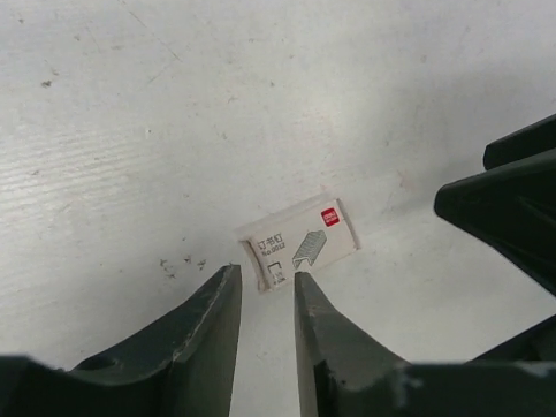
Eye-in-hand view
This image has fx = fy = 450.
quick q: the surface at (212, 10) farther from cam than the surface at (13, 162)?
Yep.
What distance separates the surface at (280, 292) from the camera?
23.8 centimetres.
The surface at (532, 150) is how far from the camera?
19.6 centimetres.
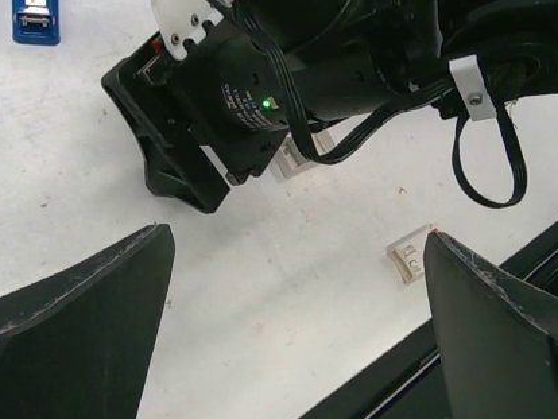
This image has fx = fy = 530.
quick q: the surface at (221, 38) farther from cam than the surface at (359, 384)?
Nope.
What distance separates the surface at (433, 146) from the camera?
51.3 centimetres.
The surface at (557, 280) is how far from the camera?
49.8 centimetres.
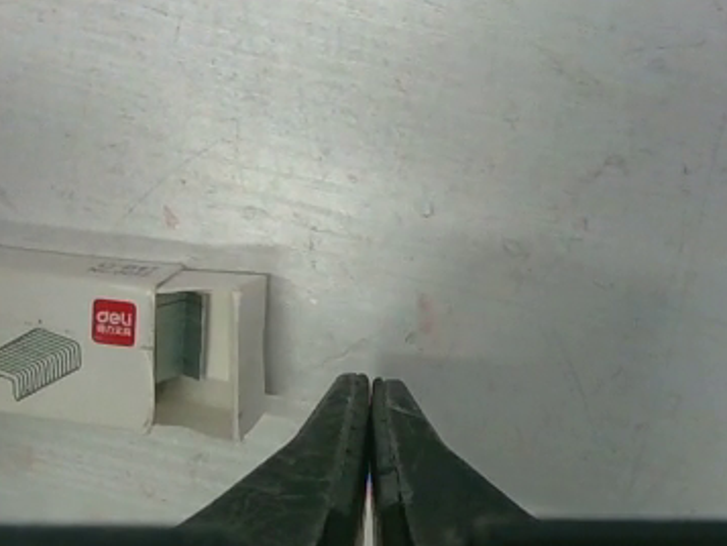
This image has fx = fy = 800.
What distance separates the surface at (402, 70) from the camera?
14.1 centimetres.
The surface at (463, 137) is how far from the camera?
14.3 centimetres.
